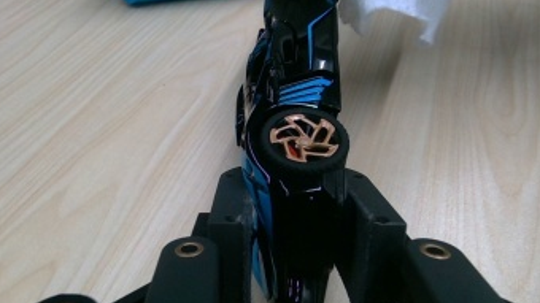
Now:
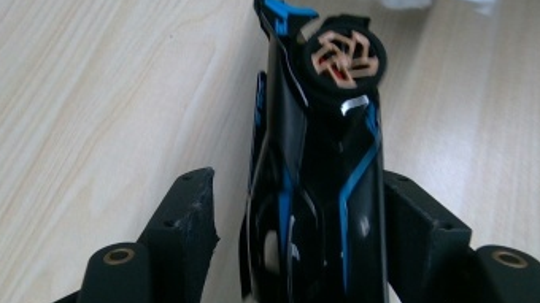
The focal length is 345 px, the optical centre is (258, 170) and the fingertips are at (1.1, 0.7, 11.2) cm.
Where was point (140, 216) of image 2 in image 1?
[106, 219]
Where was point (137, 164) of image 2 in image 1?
[113, 175]
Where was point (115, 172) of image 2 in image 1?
[91, 180]
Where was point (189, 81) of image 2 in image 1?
[173, 115]
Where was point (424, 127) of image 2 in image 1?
[377, 153]
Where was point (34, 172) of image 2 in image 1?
[16, 178]
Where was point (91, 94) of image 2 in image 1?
[86, 121]
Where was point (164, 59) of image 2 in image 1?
[155, 99]
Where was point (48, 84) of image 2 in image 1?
[51, 114]
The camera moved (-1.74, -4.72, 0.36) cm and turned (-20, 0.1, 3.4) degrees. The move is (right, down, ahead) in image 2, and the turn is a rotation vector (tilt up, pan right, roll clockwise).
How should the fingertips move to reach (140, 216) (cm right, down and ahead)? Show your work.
In image 1: (106, 219)
Lens distortion: small
Corrected for the turn = (106, 219) rotated by (20, -0.1, -3.4) degrees = (104, 106)
Parallax in y = 106 - 216 = -110 px
Pixels from centre = 106 - 170 = -64 px
Depth = (focal length · move down - pixels from centre · move ahead) / parallax = (345 · (-4.72) - (-64) · 0.36) / (-110) = (-1628.4 - (-23.04)) / (-110) = -1605.36 / (-110) = 14.6 cm
Right of the camera = (x - centre x) · depth / focal length = (140 - 258) · 14.6 / 345 = -5.0 cm
Down from the camera = (y - centre y) · depth / focal length = (216 - 170) · 14.6 / 345 = 1.9 cm
Offset = (right, down, depth) - fingertips = (-5.0, 1.9, 14.6) - (1.1, 0.7, 11.2) = (-6.1, 1.2, 3.4) cm
Between the fingers? no
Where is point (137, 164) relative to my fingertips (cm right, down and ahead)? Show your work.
In image 1: (113, 175)
Lens distortion: small
Corrected for the turn = (113, 175) rotated by (20, -0.1, -3.4) degrees = (101, 60)
Parallax in y = 60 - 164 = -104 px
Pixels from centre = 60 - 170 = -110 px
Depth = (focal length · move down - pixels from centre · move ahead) / parallax = (345 · (-4.72) - (-110) · 0.36) / (-104) = (-1628.4 - (-39.6)) / (-104) = -1588.8 / (-104) = 15.3 cm
Right of the camera = (x - centre x) · depth / focal length = (137 - 258) · 15.3 / 345 = -5.4 cm
Down from the camera = (y - centre y) · depth / focal length = (164 - 170) · 15.3 / 345 = -0.3 cm
Offset = (right, down, depth) - fingertips = (-5.4, -0.3, 15.3) - (1.1, 0.7, 11.2) = (-6.5, -1.0, 4.1) cm
Between the fingers? no
